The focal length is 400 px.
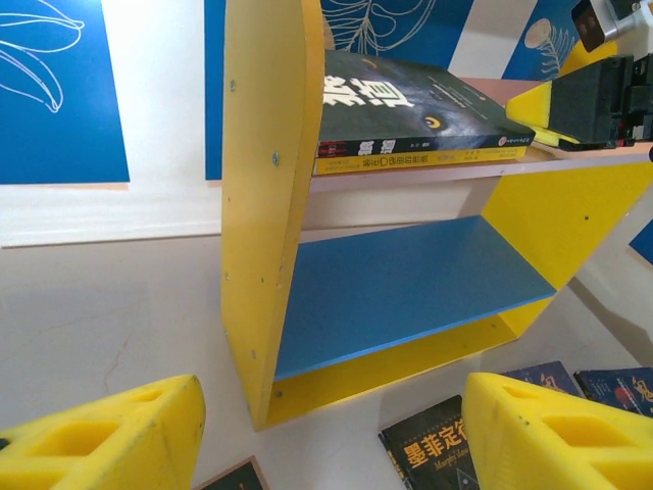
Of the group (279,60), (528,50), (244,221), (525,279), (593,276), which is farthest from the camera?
(593,276)

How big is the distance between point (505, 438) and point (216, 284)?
0.68 meters

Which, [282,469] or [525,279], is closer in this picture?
[282,469]

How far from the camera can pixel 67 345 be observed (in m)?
0.57

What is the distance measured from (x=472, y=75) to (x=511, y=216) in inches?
10.61

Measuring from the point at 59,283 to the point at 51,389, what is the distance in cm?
19.0

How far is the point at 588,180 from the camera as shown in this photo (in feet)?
1.90

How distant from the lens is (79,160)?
2.038ft

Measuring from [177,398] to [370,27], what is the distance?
2.160 ft

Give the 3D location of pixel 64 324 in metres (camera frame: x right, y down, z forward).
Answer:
(-0.395, 0.120, 0.598)

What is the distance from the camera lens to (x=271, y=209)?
326mm

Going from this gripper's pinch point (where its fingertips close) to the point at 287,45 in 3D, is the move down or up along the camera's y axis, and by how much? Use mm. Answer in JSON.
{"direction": "up", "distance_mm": 160}

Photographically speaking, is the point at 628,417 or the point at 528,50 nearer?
the point at 628,417

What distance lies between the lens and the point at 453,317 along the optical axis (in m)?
0.56

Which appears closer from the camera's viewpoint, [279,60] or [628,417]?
[628,417]

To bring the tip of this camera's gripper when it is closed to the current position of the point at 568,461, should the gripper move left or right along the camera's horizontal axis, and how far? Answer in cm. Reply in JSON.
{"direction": "right", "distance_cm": 3.3}

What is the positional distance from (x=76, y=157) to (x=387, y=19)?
528mm

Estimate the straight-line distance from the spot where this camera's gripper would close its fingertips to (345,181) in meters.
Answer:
0.21

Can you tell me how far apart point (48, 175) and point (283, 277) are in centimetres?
50.7

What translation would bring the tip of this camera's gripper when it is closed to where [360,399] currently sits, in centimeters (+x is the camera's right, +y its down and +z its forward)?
(4.9, 19.7, 50.6)

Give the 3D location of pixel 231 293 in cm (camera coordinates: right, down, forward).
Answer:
(-12.7, 6.5, 53.3)

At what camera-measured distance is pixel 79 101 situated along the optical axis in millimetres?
564

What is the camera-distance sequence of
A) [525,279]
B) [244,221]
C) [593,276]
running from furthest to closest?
1. [593,276]
2. [525,279]
3. [244,221]

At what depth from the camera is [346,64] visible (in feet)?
1.19

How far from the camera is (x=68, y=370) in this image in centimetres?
55.0

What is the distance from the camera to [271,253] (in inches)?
13.58

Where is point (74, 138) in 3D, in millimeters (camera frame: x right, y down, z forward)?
(-379, -159, 597)
